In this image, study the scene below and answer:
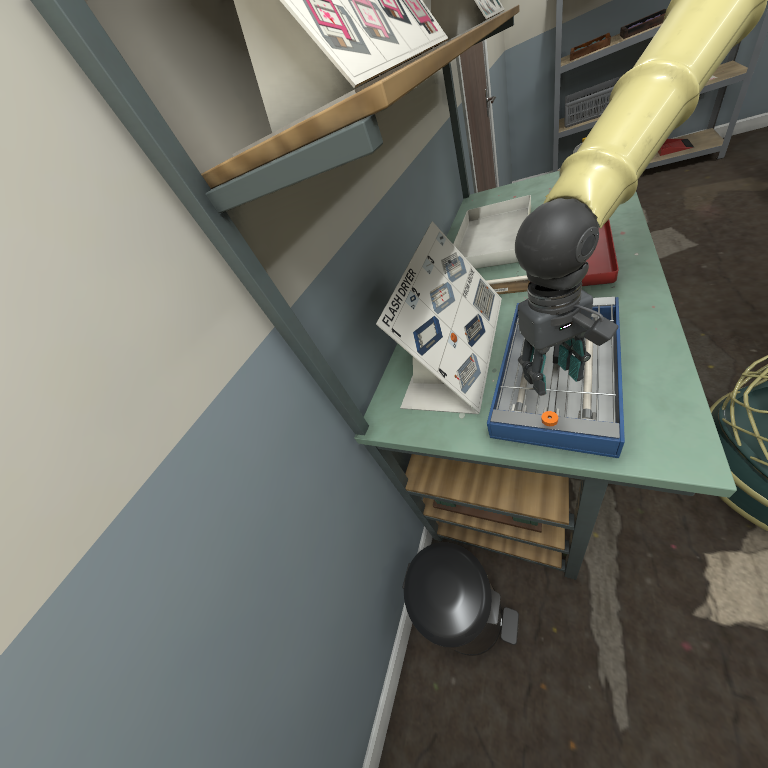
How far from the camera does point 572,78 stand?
8.819 feet

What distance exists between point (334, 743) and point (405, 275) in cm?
113.6

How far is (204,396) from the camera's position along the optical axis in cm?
44.5

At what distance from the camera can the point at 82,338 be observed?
1.076 ft

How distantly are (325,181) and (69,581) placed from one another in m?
0.76

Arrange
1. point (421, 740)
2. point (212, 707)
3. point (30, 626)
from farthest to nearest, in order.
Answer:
point (421, 740), point (212, 707), point (30, 626)

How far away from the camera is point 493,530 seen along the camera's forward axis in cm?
96.7

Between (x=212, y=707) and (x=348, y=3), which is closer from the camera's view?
(x=348, y=3)

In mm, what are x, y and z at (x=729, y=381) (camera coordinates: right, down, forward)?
(1484, -11, 1309)

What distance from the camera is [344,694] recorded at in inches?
30.80

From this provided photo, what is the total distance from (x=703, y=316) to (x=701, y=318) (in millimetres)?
18

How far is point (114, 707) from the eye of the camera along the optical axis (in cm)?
36.1

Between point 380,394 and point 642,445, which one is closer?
point 642,445

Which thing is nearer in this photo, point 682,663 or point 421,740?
point 682,663

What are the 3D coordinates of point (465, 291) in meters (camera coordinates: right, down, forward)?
(0.211, -0.240, 0.789)

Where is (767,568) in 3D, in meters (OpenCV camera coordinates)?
(1.157, 0.557, 0.920)

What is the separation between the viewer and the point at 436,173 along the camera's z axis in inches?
49.92

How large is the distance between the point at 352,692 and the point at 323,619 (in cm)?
31.2

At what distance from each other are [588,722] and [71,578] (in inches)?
50.17

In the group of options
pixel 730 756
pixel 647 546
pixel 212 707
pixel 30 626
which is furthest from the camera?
pixel 647 546

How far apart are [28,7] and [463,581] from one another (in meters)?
1.20

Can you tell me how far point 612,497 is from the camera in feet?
3.86

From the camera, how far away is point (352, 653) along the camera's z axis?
0.81 meters
